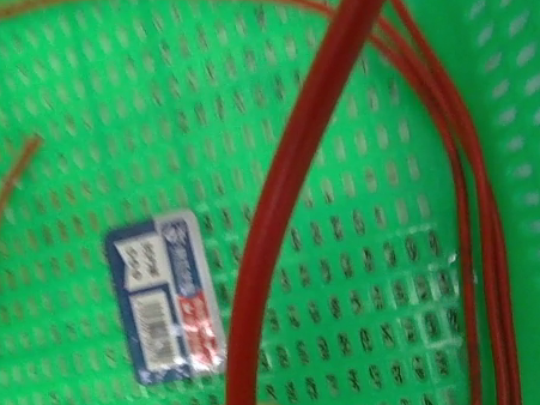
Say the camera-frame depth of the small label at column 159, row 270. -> roughly 15.6 centimetres
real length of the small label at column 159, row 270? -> roughly 5.3 centimetres
